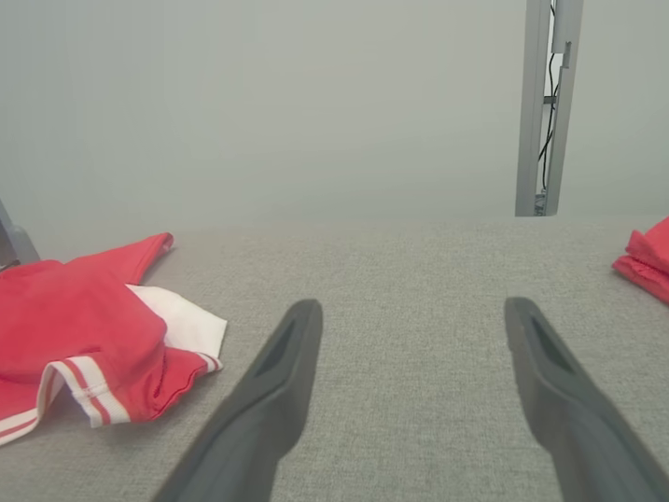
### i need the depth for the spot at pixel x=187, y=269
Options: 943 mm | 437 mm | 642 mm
437 mm

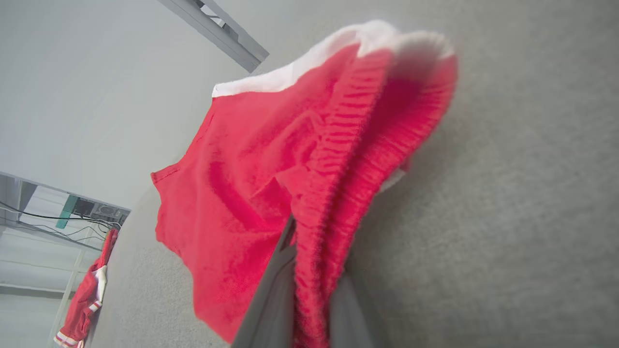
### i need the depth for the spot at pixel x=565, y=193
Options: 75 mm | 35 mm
75 mm

